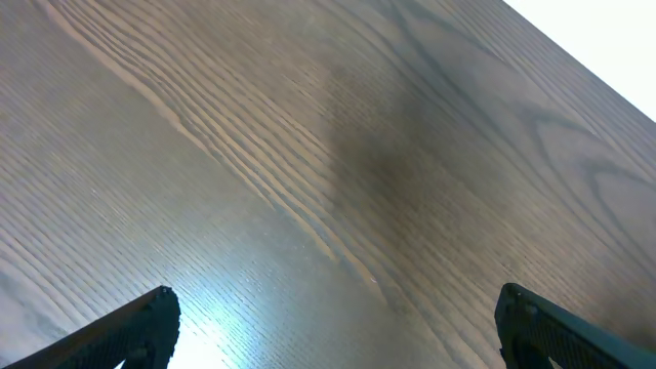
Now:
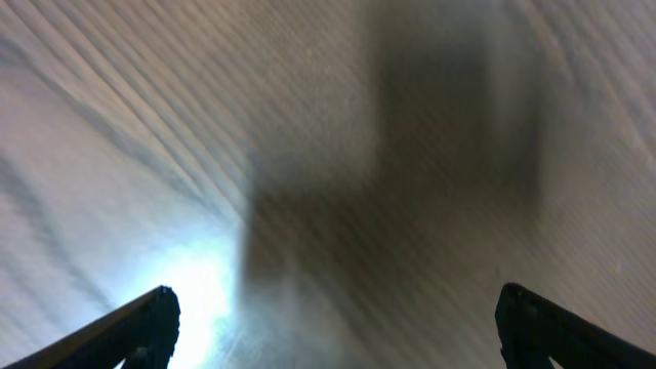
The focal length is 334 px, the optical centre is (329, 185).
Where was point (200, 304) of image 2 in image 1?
out of view
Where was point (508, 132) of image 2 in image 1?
[349, 342]
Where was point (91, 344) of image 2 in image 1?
on the gripper
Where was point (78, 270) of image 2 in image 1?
out of view
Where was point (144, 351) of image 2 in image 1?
on the gripper
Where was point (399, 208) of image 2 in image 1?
out of view
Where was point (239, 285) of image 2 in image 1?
out of view
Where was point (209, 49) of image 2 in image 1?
hidden
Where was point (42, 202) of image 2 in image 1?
out of view
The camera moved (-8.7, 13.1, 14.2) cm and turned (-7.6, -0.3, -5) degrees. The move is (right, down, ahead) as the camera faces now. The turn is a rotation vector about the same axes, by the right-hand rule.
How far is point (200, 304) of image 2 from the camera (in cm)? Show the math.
Match in image 1: out of view, so can't triangulate
Estimated depth ≈ 15.6 cm
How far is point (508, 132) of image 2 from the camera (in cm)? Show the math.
Match in image 1: (349, 342)
Lens distortion: small
With the camera's turn undone = (349, 342) rotated by (7.6, 0.3, 5) degrees = (338, 292)
Shift in x = 338 − 508 = -170 px
Pixels from centre = 338 − 329 = 9 px
Depth = (focal length × move right − pixels from centre × move ahead) / shift = (334 × (-8.7) − 9 × 14.2) / (-170) = (-2905.8 − 127.8) / (-170) = -3033.6 / (-170) = 17.8 cm
